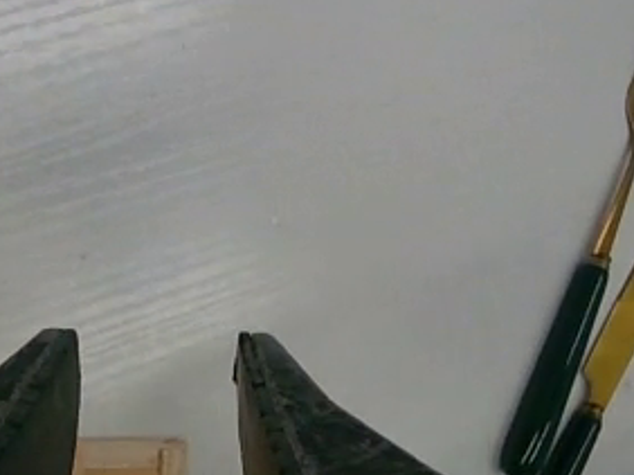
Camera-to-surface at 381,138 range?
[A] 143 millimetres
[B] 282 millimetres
[B] 282 millimetres
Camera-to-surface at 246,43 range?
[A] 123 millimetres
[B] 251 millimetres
[B] 251 millimetres
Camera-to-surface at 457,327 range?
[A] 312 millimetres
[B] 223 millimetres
[A] 312 millimetres
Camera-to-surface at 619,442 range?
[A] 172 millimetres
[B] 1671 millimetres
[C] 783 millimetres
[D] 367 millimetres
[D] 367 millimetres
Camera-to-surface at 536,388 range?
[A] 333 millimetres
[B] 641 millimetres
[A] 333 millimetres
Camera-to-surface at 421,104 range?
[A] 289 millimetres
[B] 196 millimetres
[A] 289 millimetres
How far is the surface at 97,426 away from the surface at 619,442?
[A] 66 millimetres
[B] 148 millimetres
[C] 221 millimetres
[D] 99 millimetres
[C] 221 millimetres
